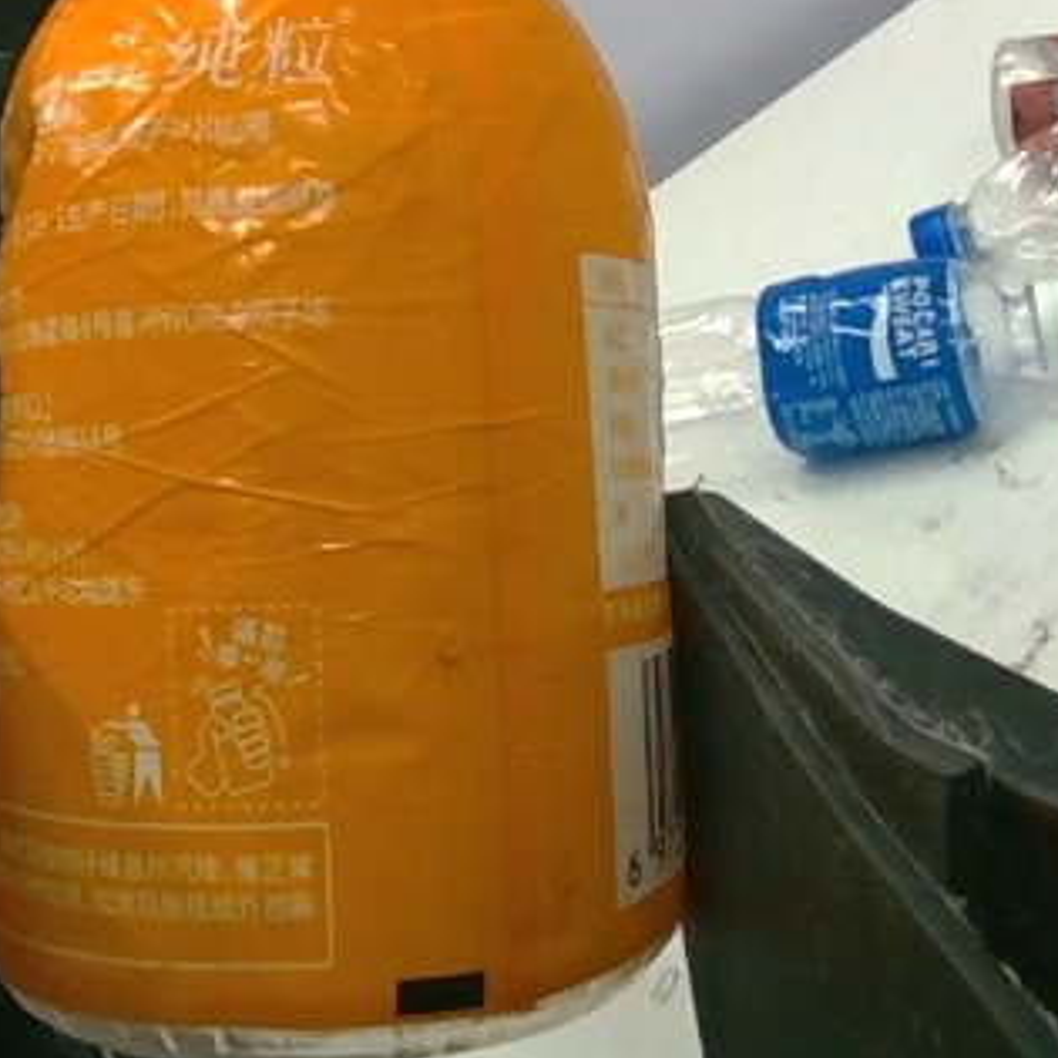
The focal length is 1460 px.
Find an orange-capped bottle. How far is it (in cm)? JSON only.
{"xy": [330, 834], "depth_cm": 10.0}
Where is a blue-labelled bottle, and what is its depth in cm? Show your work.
Location: (864, 357)
Endpoints: (870, 266), (901, 448)
Span in pixels = √((901 − 870)² + (448 − 266)²) = 185 px
True span ≈ 6.6 cm
Depth = focal length × true span / span in pixels = 1460 × 6.6 / 185 = 52.1 cm
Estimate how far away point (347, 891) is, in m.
0.099
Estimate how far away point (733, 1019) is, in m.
0.114
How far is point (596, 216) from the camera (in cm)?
11.8
